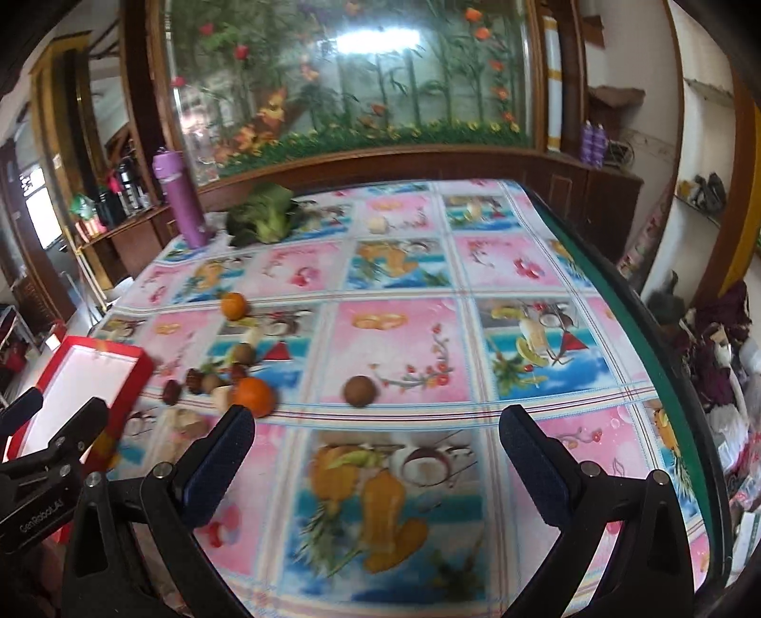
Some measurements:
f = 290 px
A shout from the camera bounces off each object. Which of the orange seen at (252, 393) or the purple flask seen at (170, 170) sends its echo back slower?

The purple flask

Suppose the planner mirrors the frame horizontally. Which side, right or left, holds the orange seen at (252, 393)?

Right

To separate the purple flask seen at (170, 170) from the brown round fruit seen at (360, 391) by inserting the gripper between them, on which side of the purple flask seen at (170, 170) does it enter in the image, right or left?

Right

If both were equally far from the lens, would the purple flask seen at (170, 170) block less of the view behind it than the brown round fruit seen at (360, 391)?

No

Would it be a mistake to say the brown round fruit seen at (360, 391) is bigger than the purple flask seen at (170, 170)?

Yes

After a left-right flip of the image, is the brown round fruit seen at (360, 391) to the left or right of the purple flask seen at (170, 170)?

Left

